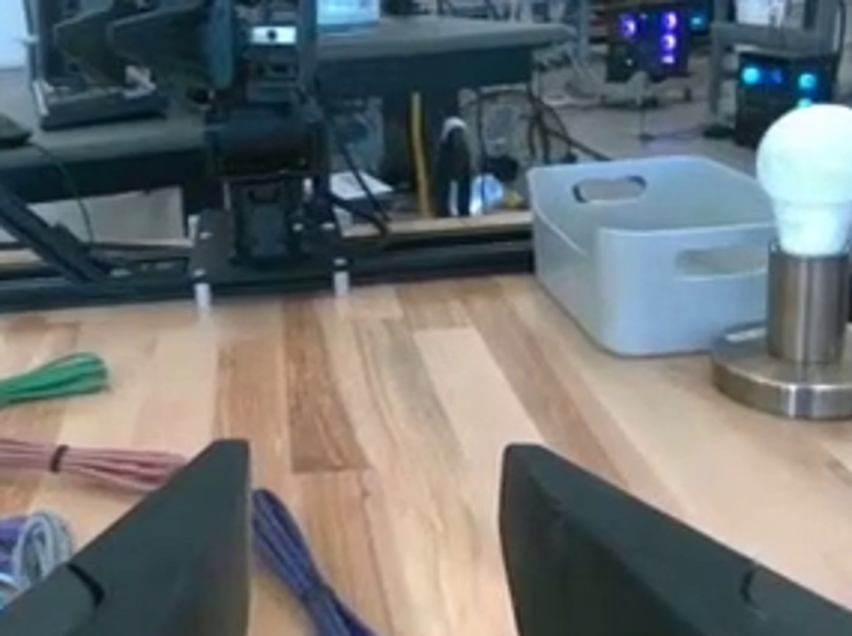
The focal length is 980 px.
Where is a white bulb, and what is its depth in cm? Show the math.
Position in the image: (817, 156)
Opposite edges: (820, 106), (820, 255)
Apparent size = 255 − 106 = 149 px
Real size ≈ 7.7 cm
Depth = focal length × real size / apparent size = 980 × 7.7 / 149 = 50.6 cm
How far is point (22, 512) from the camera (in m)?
0.475
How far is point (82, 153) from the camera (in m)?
1.086
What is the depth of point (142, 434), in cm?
54.5
